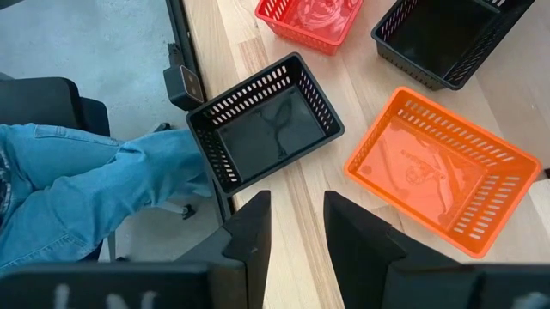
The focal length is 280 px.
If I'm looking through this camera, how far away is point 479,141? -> 29cm.
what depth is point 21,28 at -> 153cm.
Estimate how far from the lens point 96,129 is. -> 68cm.
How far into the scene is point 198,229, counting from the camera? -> 119cm.
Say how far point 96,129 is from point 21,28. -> 143cm.
